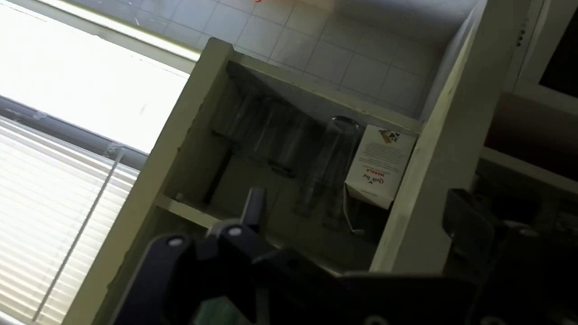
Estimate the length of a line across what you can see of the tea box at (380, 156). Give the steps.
Actual span ~ 14.2 cm
Endpoints: (365, 200), (391, 130)
Apparent span = sqrt((391 - 365)**2 + (200 - 130)**2) = 75 px
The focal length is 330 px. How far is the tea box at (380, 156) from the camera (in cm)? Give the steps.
Distance = focal length * actual span / apparent span = 330 * 14.2 / 75 = 62.5 cm
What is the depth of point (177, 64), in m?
1.02
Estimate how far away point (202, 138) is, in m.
0.66
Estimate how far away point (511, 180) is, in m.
0.62
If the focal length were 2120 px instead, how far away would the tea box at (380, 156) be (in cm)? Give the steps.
Distance = focal length * actual span / apparent span = 2120 * 14.2 / 75 = 401.4 cm
